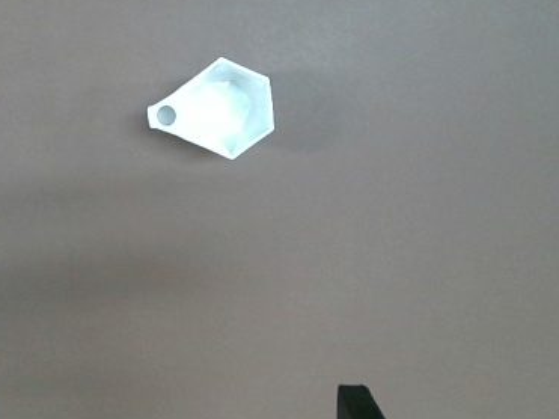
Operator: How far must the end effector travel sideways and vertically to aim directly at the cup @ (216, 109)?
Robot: Right: 2.7 cm and up: 8.6 cm
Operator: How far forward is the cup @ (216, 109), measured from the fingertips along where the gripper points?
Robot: About 43.5 cm
